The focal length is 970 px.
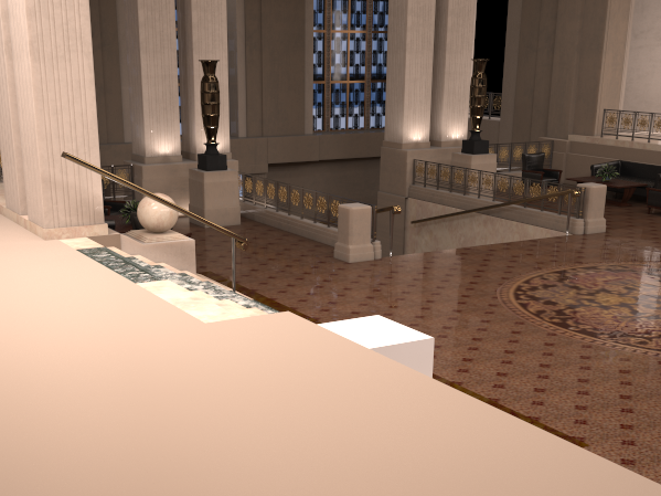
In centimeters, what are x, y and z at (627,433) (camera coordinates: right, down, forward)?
(251, 156, 812)

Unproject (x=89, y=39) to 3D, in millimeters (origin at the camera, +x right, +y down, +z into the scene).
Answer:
(-2621, -2234, 11046)

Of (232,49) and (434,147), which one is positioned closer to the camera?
(434,147)

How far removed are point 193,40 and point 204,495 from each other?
48.6ft

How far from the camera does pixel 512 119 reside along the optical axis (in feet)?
84.1

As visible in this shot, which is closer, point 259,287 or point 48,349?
point 48,349

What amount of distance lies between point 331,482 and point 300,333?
2.74 meters

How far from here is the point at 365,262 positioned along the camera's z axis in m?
14.8

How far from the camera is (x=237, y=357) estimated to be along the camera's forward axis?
691cm

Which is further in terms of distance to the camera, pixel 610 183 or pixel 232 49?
pixel 232 49

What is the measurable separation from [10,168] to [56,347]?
5588 millimetres

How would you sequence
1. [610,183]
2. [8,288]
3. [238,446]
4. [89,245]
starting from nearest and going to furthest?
[238,446]
[8,288]
[89,245]
[610,183]

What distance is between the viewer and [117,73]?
24779 mm

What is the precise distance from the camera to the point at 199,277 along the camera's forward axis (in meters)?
11.6

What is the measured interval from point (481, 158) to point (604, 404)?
12111mm

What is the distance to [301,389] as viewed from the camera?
6247 millimetres

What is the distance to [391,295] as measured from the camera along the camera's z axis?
12.8m

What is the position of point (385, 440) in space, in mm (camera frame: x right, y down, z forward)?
(314, 1080, 5420)

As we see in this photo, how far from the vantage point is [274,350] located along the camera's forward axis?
23.2 ft

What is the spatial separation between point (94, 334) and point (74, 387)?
4.05 ft

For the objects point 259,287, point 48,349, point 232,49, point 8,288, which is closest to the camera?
point 48,349

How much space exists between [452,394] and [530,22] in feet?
65.9

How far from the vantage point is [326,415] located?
5784 millimetres
